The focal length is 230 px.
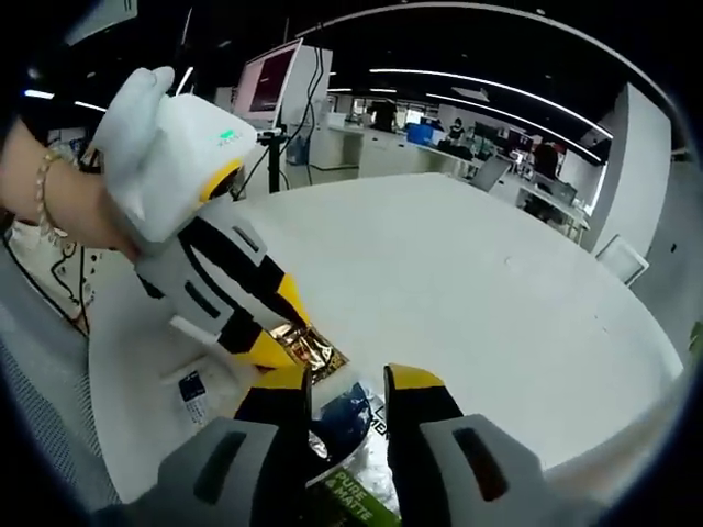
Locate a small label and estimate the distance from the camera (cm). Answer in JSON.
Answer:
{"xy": [198, 391], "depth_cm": 12.9}

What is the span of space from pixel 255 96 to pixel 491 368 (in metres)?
0.74

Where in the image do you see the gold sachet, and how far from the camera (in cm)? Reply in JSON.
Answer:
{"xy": [312, 351], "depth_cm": 18.0}

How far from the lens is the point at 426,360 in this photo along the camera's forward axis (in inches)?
7.23

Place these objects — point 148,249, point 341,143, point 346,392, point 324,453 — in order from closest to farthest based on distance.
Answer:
point 148,249
point 324,453
point 346,392
point 341,143

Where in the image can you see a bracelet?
[44,199]

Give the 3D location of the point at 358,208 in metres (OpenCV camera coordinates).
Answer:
(0.020, -0.109, 0.444)

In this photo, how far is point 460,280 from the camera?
0.940 feet

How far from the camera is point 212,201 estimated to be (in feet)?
0.44

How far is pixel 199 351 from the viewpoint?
0.16 m

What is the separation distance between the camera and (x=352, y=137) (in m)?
3.23

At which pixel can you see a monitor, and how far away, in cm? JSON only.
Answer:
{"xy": [269, 76], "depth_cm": 41.9}

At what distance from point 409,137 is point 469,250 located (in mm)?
2527

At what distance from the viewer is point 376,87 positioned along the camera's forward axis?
4.31 m

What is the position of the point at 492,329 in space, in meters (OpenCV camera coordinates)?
(0.161, 0.074, 0.216)

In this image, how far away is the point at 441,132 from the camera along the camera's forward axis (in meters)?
2.39

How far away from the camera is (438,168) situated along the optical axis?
8.050 ft

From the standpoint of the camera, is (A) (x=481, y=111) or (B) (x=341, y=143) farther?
(A) (x=481, y=111)

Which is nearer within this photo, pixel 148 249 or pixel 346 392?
pixel 148 249

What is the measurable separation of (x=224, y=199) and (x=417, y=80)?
6.02m

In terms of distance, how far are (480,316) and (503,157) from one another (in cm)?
402.3
